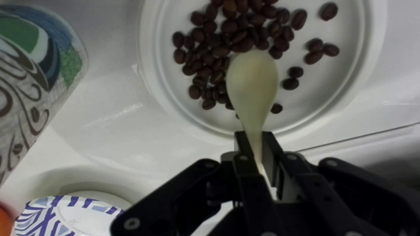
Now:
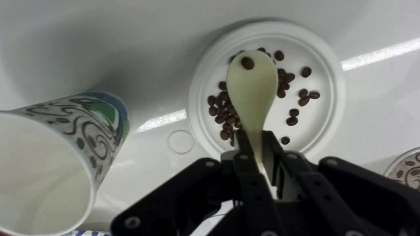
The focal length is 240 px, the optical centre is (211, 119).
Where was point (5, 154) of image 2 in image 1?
out of view
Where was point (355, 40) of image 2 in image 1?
out of view
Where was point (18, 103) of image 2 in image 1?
out of view
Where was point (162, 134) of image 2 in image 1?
[130, 68]
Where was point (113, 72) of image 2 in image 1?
out of view
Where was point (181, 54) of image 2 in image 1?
out of view
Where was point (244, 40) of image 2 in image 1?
out of view
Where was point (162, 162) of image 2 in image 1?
[140, 107]
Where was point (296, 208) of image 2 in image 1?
on the gripper
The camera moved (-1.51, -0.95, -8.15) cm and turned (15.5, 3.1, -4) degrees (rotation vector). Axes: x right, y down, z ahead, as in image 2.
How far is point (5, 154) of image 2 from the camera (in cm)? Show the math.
Match in image 1: out of view, so can't triangulate
Depth: about 15.1 cm
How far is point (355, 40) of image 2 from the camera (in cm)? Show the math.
Match in image 1: out of view, so can't triangulate
Depth: about 21.8 cm
